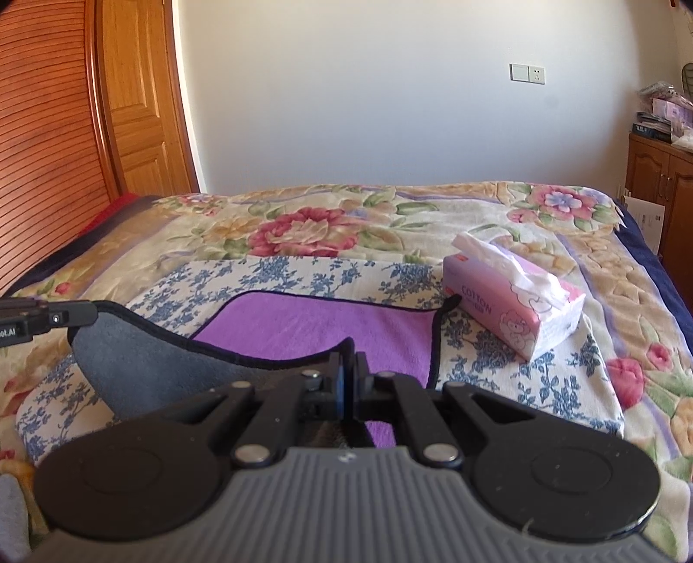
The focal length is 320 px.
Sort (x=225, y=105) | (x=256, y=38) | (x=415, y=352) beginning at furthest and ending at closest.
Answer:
(x=225, y=105), (x=256, y=38), (x=415, y=352)

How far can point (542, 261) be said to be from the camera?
0.46 metres

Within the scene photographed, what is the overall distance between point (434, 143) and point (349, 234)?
102.3cm

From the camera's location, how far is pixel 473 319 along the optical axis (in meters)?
0.35

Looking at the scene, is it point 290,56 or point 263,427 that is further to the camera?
point 290,56

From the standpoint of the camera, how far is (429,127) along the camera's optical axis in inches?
53.28

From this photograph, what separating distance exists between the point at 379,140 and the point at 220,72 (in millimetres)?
1026

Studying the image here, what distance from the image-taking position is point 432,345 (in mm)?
312

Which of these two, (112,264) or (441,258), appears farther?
(112,264)

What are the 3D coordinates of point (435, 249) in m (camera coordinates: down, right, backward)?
(-0.061, 0.150, -0.542)

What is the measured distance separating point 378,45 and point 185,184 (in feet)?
4.50

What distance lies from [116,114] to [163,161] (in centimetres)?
43.5

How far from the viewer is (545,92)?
3.513 ft

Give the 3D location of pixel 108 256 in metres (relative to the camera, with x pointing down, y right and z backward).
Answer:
(-0.070, -0.595, -0.631)

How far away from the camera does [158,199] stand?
932 millimetres

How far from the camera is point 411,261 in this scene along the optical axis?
1.605 feet

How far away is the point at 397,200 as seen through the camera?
764 millimetres

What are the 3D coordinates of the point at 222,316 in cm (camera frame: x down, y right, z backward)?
(4.2, -16.3, -39.2)

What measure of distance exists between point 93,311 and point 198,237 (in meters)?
0.60

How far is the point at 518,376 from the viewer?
0.26 m

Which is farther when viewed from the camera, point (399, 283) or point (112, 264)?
point (112, 264)

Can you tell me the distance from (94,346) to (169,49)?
2053 mm

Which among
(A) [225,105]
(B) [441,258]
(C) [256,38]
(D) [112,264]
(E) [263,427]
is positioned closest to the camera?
(E) [263,427]
